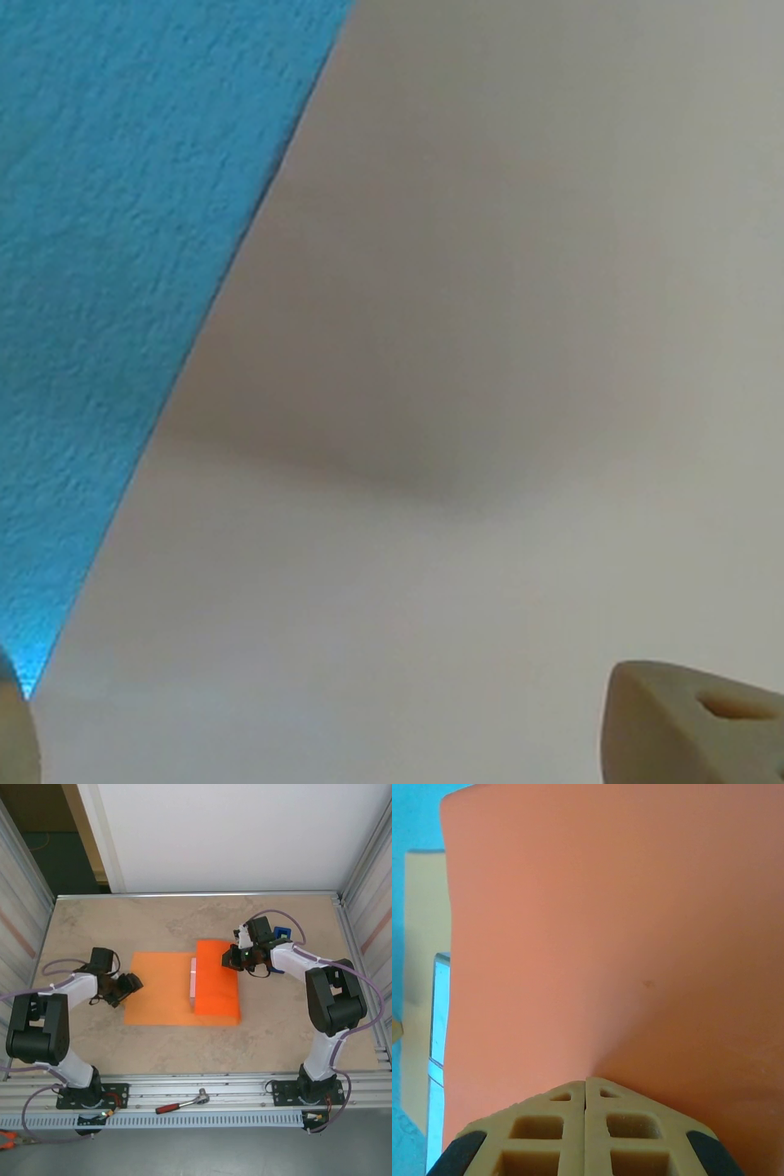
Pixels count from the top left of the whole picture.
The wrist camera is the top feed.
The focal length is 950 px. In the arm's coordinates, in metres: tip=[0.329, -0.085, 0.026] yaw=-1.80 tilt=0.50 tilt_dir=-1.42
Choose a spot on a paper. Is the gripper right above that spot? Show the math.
Paper: at (622, 276)
Spot straight below the gripper: (259, 654)
Error right in the picture: about 0.046 m
Error up in the picture: about 0.039 m
Picture right, in the arm's axes = (cos(yaw), sin(yaw)) = (cos(-1.80), sin(-1.80)) = (-0.227, -0.974)
Picture up, in the arm's axes = (-sin(yaw), cos(yaw)) = (0.974, -0.227)
Move = error right * picture right + error up * picture up = 0.046 * (-0.227, -0.974) + 0.039 * (0.974, -0.227) = (0.028, -0.054) m
Goal = tip + move = (0.329, -0.085) + (0.028, -0.054) = (0.357, -0.139) m
Length of the move = sqrt(0.028^2 + (-0.054)^2) = 0.061 m
Lined up (within 0.02 m)? 0.061 >= 0.02, so no
